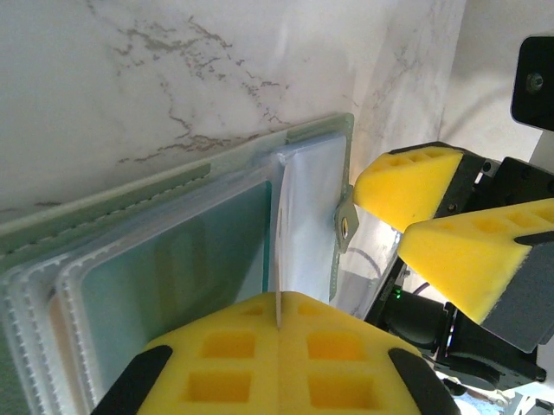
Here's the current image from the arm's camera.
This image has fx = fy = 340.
More than 0.6 metres between the camera and the spot at (383, 256)? no
What's the as-the-crow-flies distance from the spot at (362, 124) to the spot at (383, 256) in metres? Around 0.195 metres, point to point.
Which is the more distant of the spot at (522, 109) and the spot at (174, 78)? The spot at (522, 109) is further away.
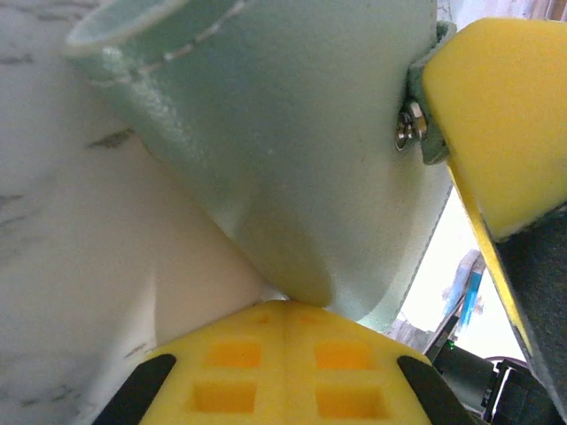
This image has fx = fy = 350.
More than 0.05 metres between the camera and the spot at (405, 90)? yes
What's the as-the-crow-flies distance from the spot at (405, 90) to the spot at (353, 359) in metres? Around 0.057 metres, point to point.
Which is the more distant of the spot at (522, 73) and the spot at (285, 269)? The spot at (285, 269) is further away.
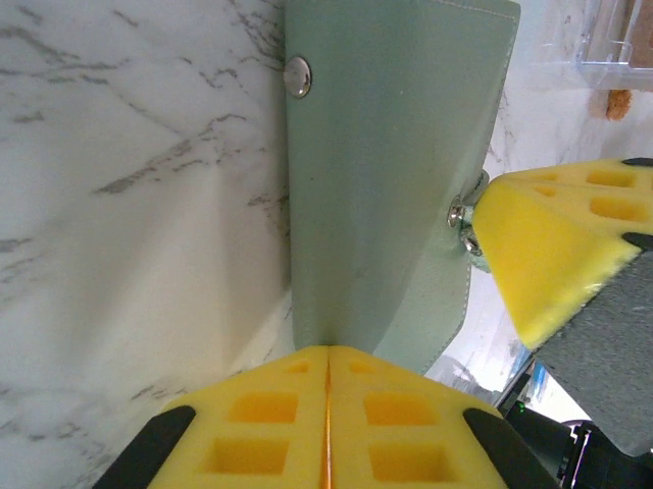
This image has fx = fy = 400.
More than 0.9 metres between the camera and the spot at (509, 337)? no
What's the as-the-crow-flies distance from the spot at (425, 381) to the spot at (476, 384) in metres? Around 0.261 metres, point to point.
Which is the more distant of the spot at (214, 301) and the spot at (524, 390)? The spot at (524, 390) is further away.
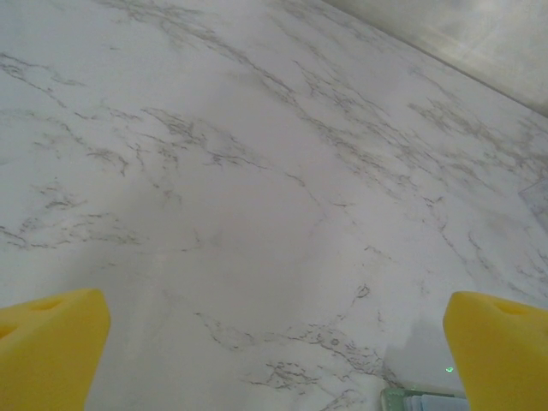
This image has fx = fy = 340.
More than 0.2 metres between the camera and the spot at (59, 56)? yes
What's the as-the-crow-flies distance from the spot at (55, 319) to the spot at (230, 354) in metres? Around 0.119 metres, point to point.
Which is the more distant of the spot at (230, 354) and the spot at (109, 76)? The spot at (109, 76) is further away.
